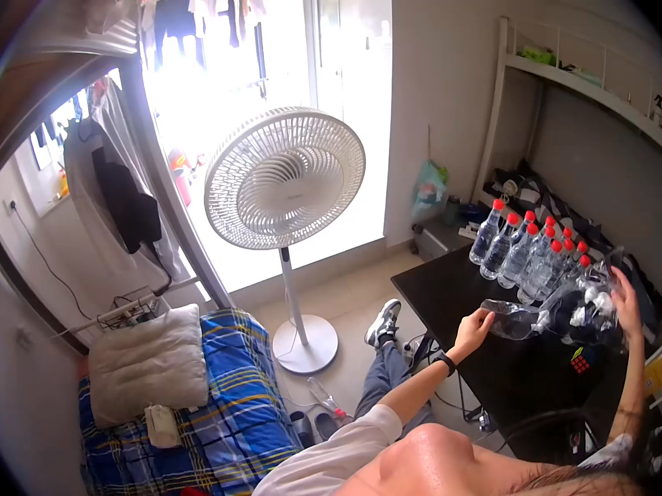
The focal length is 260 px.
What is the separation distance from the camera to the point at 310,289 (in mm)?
1613

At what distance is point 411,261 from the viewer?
5.901 feet

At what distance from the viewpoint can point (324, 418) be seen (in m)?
1.010

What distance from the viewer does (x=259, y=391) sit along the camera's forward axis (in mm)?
704

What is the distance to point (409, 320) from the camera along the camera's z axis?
47.85 inches

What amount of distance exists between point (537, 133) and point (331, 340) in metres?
2.515

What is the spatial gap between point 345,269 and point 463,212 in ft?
3.068

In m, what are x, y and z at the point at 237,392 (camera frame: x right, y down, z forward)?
(-0.302, 0.451, 0.676)

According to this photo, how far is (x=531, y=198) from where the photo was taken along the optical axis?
1392 millimetres

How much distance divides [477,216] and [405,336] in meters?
1.076

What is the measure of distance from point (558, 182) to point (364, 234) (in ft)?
6.143

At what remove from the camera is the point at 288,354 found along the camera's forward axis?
1284 millimetres

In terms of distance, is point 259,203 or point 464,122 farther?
point 464,122

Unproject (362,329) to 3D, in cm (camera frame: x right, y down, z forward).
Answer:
(17.8, 46.5, 140.1)

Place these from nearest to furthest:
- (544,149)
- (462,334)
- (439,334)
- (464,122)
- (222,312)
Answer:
(462,334) → (439,334) → (222,312) → (464,122) → (544,149)

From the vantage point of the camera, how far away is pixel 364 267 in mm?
1702

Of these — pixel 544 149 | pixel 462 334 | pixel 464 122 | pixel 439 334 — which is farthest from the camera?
pixel 544 149

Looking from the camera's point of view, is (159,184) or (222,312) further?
(222,312)

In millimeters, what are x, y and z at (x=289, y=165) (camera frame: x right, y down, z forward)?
(-84, -168, 494)

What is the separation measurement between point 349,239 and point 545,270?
4.136 ft

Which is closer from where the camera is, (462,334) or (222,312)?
(462,334)

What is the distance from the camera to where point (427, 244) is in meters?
1.570

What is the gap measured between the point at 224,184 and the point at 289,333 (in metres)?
0.950
